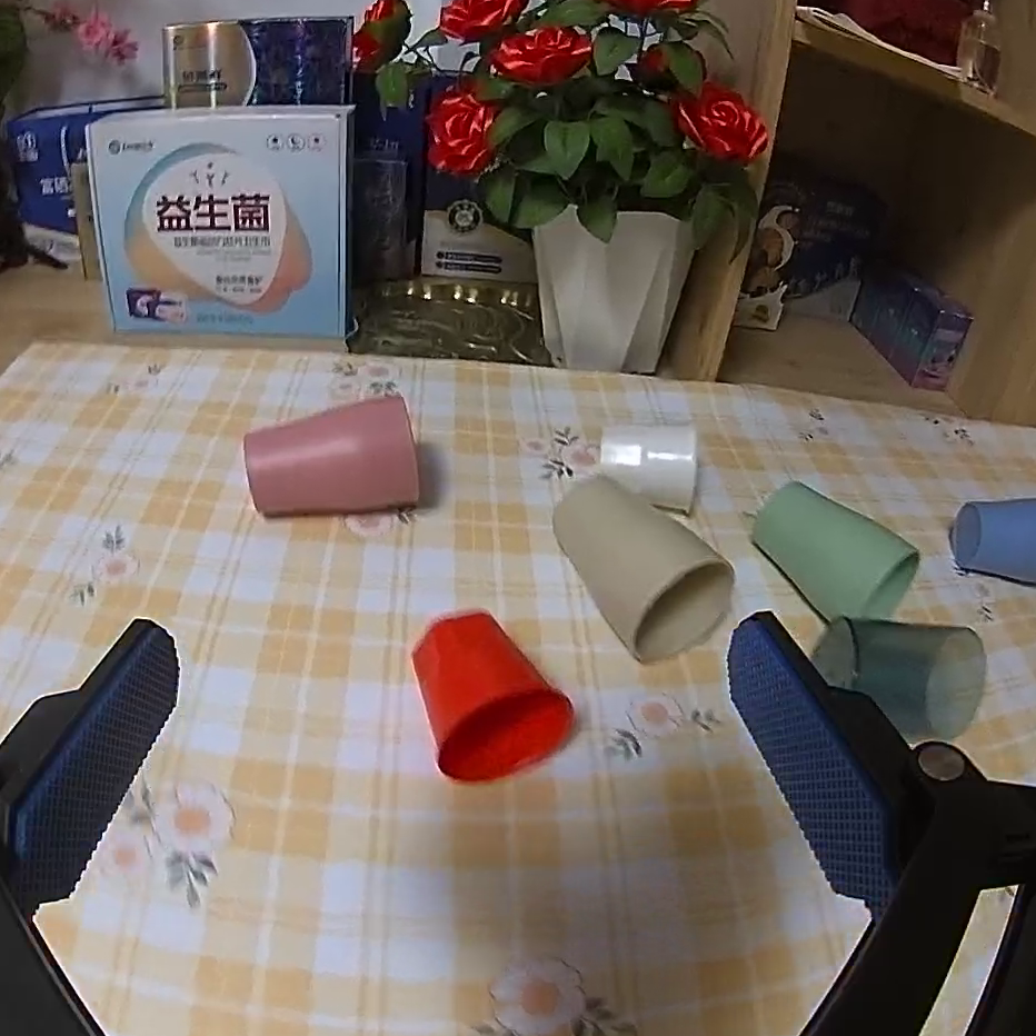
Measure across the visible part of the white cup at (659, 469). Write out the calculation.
Actual size ≈ 6.7 cm
Edges: (600, 469), (698, 469)
Apparent size = 698 - 600 = 98 px
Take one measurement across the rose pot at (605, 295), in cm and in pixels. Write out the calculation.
Actual size ≈ 13.5 cm
Edges: (539, 287), (680, 294)
Apparent size = √((680 - 539)² + (294 - 287)²) = 141 px
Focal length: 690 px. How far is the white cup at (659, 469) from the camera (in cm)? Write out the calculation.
Depth = focal length × actual size / apparent size = 690 × 6.7 / 98 = 47.2 cm
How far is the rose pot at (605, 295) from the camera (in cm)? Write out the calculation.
Depth = focal length × actual size / apparent size = 690 × 13.5 / 141 = 66.1 cm
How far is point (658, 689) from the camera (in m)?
0.345
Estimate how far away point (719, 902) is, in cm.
23.9
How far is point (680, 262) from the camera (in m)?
0.595
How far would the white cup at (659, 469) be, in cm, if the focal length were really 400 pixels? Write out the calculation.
Depth = focal length × actual size / apparent size = 400 × 6.7 / 98 = 27.3 cm
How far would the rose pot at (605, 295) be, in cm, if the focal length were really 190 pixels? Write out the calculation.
Depth = focal length × actual size / apparent size = 190 × 13.5 / 141 = 18.2 cm
